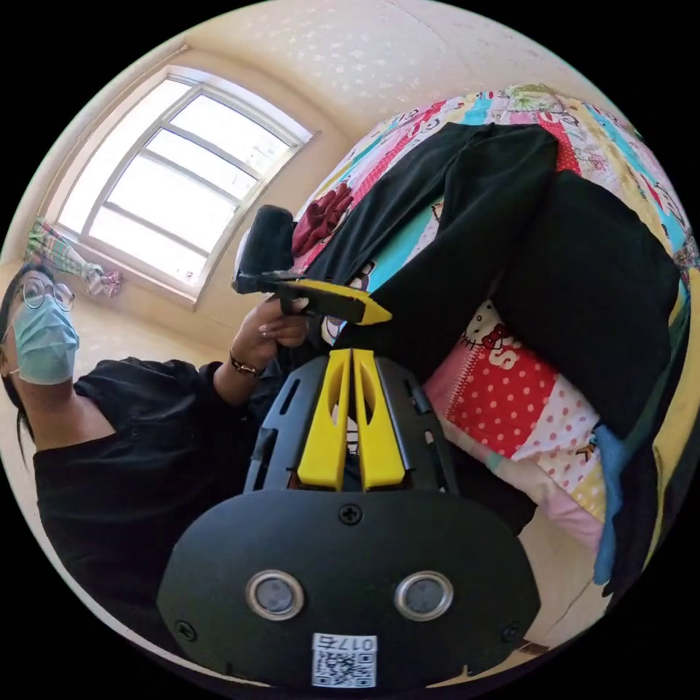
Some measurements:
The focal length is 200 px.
[INFO] the surface at (259,180) depth value: 151.8 cm.
[INFO] lens-to-surface at (327,253) distance: 72.6 cm.
[INFO] the surface at (337,273)-the surface at (208,267) closer to camera: The surface at (337,273).
[INFO] nearer the camera, the surface at (499,391) or the surface at (446,208): The surface at (499,391).
[INFO] spatial distance the surface at (446,208) to the surface at (259,180): 216.1 cm.
[INFO] the surface at (502,483) distance to camera: 25.0 cm.
